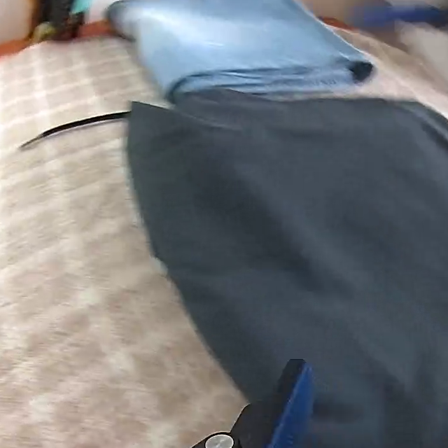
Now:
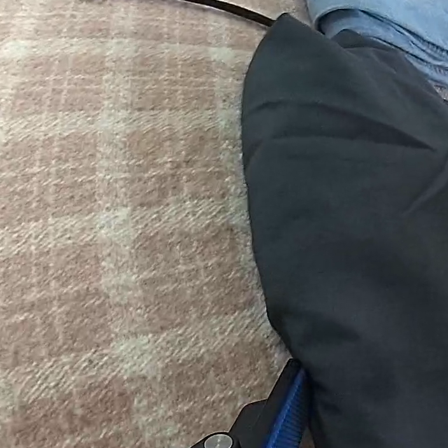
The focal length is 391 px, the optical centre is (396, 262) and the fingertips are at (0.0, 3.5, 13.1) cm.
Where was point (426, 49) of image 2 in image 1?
[254, 75]
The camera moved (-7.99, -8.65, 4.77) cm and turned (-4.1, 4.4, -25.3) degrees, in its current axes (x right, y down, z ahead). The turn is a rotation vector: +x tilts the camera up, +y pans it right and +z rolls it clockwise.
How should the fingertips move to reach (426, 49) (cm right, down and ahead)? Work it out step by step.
Same point in image 1: (254, 75)
Lens distortion: too large to triangulate
Depth ~ 22.3 cm
Right of the camera ~ 1.9 cm
Down from the camera ~ -13.6 cm
Offset = (right, down, depth) - fingertips = (1.9, -13.6, 22.3) - (0.0, 3.5, 13.1) = (1.9, -17.1, 9.2) cm
If I closed now, would that point be between the fingertips? no
